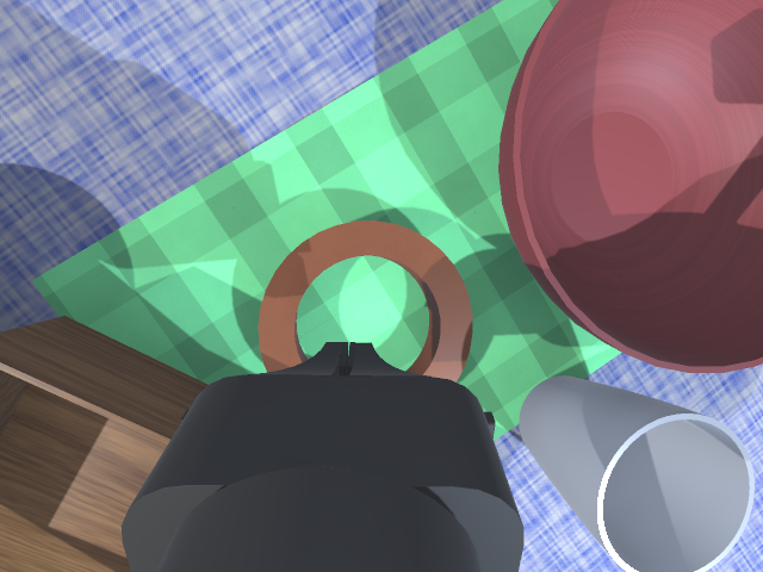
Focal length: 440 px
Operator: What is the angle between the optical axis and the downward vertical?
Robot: 9 deg
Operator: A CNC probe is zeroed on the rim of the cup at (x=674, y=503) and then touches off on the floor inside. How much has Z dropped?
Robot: 3.4 in
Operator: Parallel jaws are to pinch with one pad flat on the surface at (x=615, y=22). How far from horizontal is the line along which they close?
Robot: 37 deg
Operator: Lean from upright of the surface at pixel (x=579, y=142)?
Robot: 90 deg
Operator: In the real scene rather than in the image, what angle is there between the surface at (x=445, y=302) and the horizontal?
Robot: 0 deg
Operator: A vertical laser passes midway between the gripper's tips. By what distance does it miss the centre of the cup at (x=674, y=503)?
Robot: 5.8 in
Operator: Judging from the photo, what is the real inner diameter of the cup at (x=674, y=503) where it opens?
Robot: 2.7 in
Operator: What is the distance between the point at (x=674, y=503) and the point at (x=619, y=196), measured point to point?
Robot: 6.6 in
